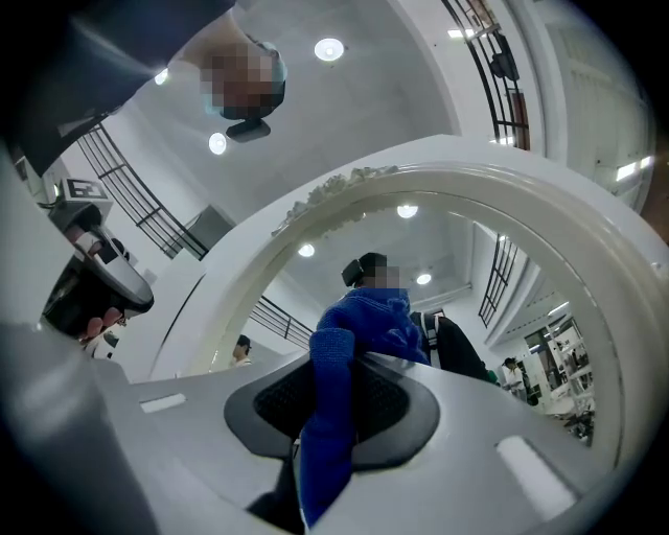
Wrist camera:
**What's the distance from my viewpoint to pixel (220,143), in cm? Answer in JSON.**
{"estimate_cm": 264.5}

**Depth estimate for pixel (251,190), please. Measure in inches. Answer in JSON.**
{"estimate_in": 149.8}

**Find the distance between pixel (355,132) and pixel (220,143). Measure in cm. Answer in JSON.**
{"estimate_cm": 316.9}

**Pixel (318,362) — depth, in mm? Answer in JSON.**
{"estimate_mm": 85}

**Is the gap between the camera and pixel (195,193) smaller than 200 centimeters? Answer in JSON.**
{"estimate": false}

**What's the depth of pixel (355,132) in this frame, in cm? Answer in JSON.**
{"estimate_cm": 273.3}

